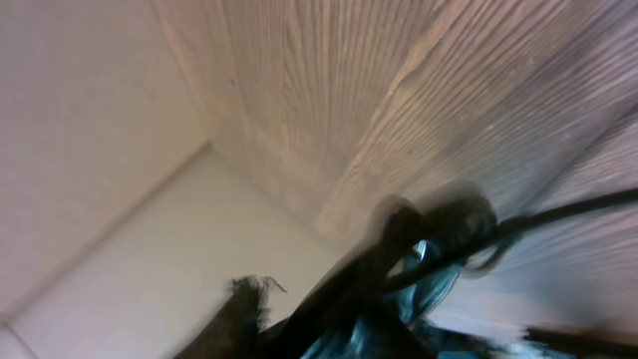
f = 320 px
- Does the camera see the spot at [617, 255] from a shorter distance than the spot at [282, 177]? Return JSON.
- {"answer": true}
- Which sits further from the lens, the spot at [509, 199] or the spot at [111, 340]? Return JSON.
- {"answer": "spot at [111, 340]"}
- I want to know how far the spot at [44, 43] is from the camera. I need it in cm. Return JSON.
- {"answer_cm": 39.6}
- Tell me the distance between the camera and the spot at [85, 306]. I need it in cm. Return JSON.
- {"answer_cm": 79.5}
- Estimate depth: the spot at [239, 72]. I need it in cm. Return JSON.
- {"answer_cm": 45.8}
